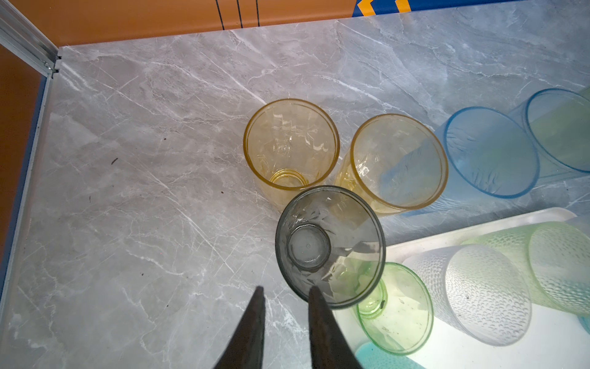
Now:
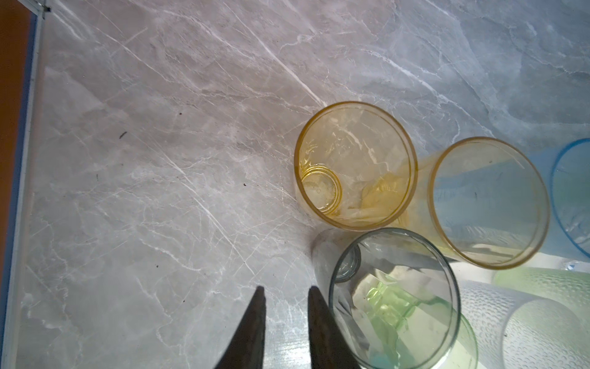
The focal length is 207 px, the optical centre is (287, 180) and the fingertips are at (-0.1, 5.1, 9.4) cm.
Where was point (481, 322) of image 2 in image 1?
[430, 278]
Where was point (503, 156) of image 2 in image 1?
[408, 127]
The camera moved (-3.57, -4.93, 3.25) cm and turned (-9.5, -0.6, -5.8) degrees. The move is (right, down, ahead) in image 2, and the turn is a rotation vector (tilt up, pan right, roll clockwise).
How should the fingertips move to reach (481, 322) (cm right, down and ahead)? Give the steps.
Same point in image 1: (430, 278)
Lens distortion: small
With the camera's turn undone = (430, 278) rotated by (9.5, 0.6, 5.8) degrees = (415, 252)
Parallax in y = 252 - 322 = -70 px
Pixels from centre = 252 - 180 = 72 px
Depth = (focal length * move down - pixels from centre * move ahead) / parallax = (207 * (-4.93) - 72 * 3.25) / (-70) = (-1020.51 - 234) / (-70) = -1254.51 / (-70) = 17.9 cm
Right of the camera ≈ 16.8 cm
Down from the camera ≈ 11.5 cm
From the fingertips = (right, down, depth) - fingertips = (16.8, 11.5, 17.9) - (-0.1, 5.1, 9.4) = (16.9, 6.4, 8.5) cm
Would the fingertips close on that exact spot? no
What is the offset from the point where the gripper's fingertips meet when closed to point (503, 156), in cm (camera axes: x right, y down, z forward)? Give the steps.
Same point in image 1: (408, 127)
Lens distortion: small
With the camera's turn undone = (408, 127) rotated by (9.5, 0.6, 5.8) degrees = (424, 102)
Parallax in x = 424 - 503 = -79 px
Pixels from centre = 424 - 287 = 137 px
Depth = (focal length * move right - pixels from centre * move ahead) / parallax = (207 * (-3.57) - 137 * 3.25) / (-79) = (-738.99 - 445.25) / (-79) = -1184.24 / (-79) = 15.0 cm
Right of the camera = (x - centre x) * depth / focal length = (503 - 287) * 15.0 / 207 = 15.7 cm
Down from the camera = (y - centre y) * depth / focal length = (156 - 180) * 15.0 / 207 = -1.7 cm
From the fingertips = (right, down, depth) - fingertips = (15.7, -1.7, 15.0) - (-0.1, 5.1, 9.4) = (15.8, -6.8, 5.6) cm
Would the fingertips close on that exact spot? no
